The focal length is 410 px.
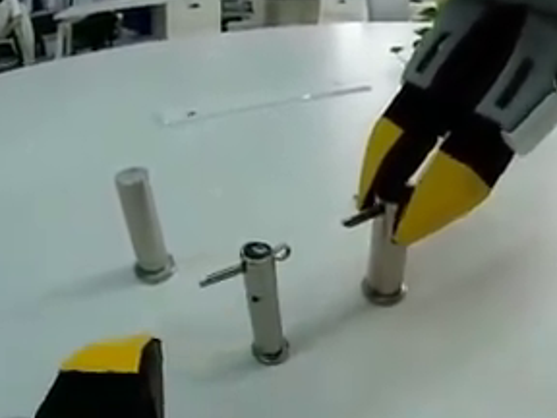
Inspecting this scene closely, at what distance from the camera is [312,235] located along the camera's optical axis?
27.2 cm

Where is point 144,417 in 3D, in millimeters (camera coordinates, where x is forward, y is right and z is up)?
(82, -33, -47)

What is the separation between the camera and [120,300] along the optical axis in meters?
0.224

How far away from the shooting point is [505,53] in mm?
162

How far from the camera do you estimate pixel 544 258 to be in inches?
9.14

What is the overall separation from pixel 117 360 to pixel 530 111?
0.170m

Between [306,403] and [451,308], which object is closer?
[306,403]

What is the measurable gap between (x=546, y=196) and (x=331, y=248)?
0.647ft

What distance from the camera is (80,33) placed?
3227 millimetres

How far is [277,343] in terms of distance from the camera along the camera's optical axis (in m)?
0.184

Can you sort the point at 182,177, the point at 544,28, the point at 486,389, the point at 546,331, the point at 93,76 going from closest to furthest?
the point at 544,28 → the point at 486,389 → the point at 546,331 → the point at 182,177 → the point at 93,76

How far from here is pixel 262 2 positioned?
3840mm

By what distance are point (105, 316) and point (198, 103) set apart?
0.349 metres

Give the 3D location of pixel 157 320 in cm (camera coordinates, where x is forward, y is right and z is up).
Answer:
(21.3, -6.8, -6.1)

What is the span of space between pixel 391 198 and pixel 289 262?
0.280ft

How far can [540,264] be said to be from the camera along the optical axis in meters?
0.227

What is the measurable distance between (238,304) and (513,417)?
0.492 feet

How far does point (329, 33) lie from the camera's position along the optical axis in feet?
3.240

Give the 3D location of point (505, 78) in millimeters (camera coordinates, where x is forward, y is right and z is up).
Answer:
(151, 97, 56)

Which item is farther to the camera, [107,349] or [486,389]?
[486,389]

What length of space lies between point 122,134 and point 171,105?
9.6cm

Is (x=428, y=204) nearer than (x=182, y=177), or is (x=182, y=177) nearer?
(x=428, y=204)

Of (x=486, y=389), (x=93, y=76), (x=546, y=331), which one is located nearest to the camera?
(x=486, y=389)
